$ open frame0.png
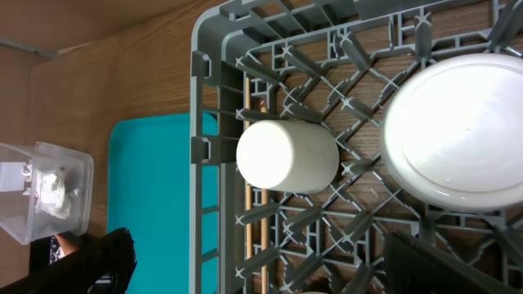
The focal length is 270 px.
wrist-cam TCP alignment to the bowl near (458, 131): 12.7 cm to the right, 0.9 cm up.
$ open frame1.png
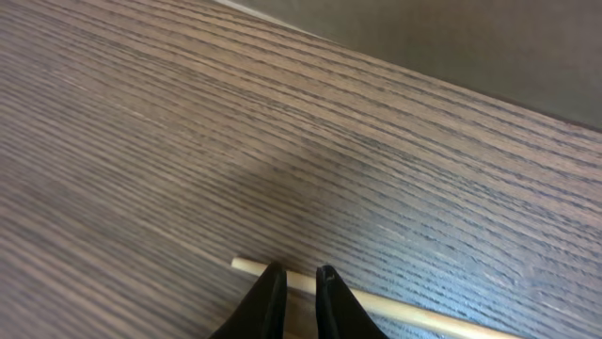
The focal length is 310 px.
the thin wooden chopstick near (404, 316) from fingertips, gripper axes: 4.2 cm to the right, 3.3 cm down, 1.2 cm forward.
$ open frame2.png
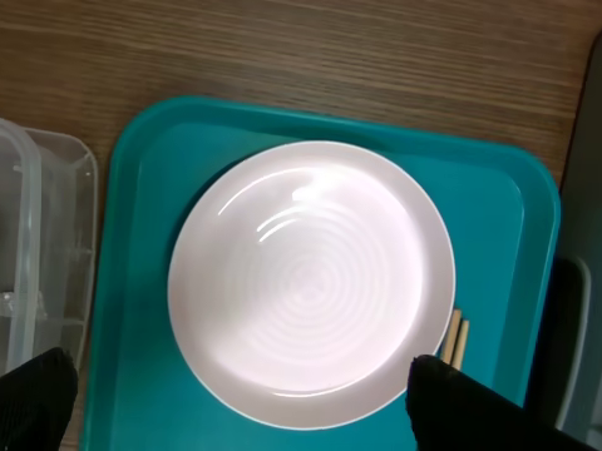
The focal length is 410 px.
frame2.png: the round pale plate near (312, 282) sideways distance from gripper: 4.6 cm to the right.
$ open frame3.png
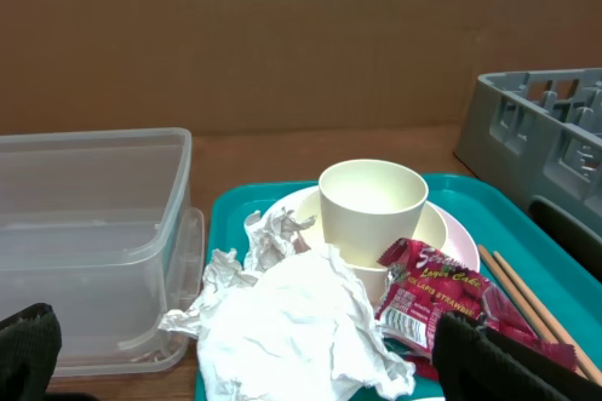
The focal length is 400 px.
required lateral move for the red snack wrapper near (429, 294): Right.
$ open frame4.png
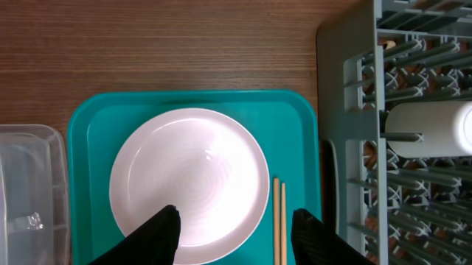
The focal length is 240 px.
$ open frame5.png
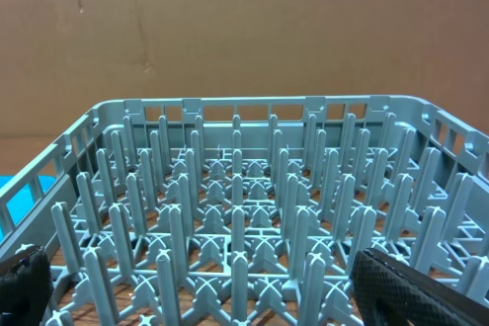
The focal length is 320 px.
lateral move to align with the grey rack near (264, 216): 7.0 cm to the right.
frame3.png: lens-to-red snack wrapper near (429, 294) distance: 25.9 cm.
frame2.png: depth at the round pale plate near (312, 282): 27.3 cm.
